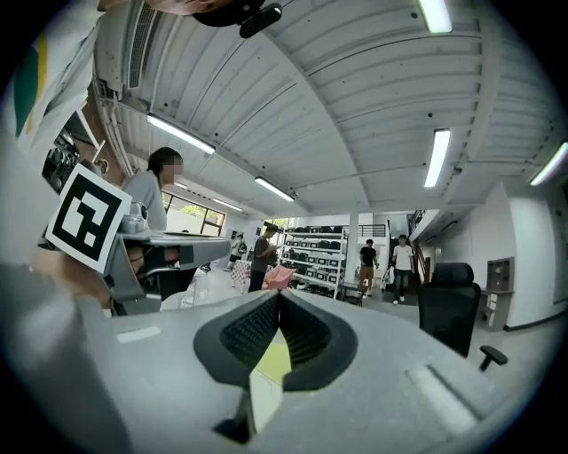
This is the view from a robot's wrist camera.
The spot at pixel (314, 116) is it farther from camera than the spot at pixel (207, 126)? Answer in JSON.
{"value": false}

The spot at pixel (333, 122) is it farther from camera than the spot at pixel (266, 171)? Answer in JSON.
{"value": false}

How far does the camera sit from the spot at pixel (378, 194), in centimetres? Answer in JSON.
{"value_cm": 278}

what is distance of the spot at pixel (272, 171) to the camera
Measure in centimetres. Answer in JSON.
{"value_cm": 282}

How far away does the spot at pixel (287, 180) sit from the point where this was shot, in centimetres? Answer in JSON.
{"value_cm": 307}

